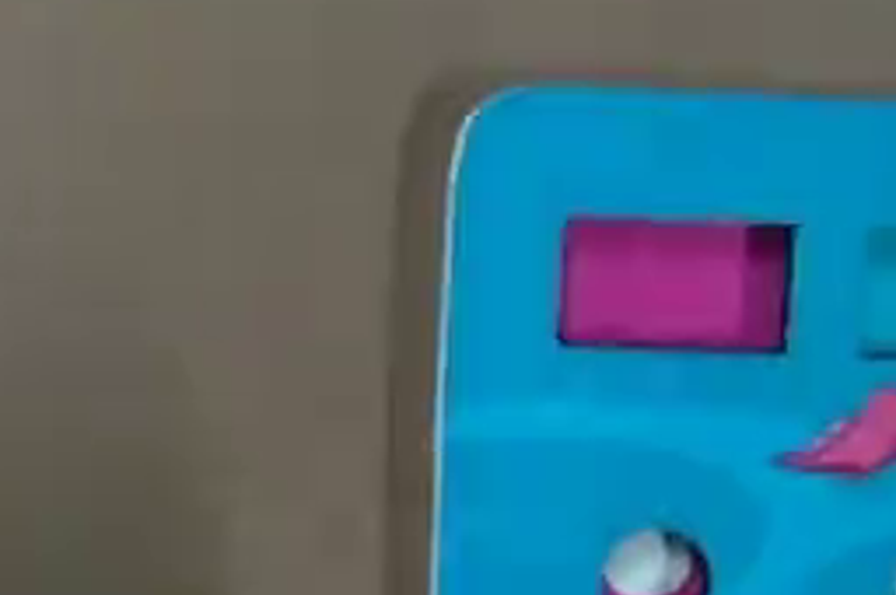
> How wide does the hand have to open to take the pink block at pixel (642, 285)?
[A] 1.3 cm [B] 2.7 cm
[A]
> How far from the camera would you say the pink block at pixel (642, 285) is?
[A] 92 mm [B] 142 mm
[B]
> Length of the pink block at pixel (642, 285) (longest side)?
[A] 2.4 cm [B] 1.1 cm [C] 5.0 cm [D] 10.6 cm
[A]
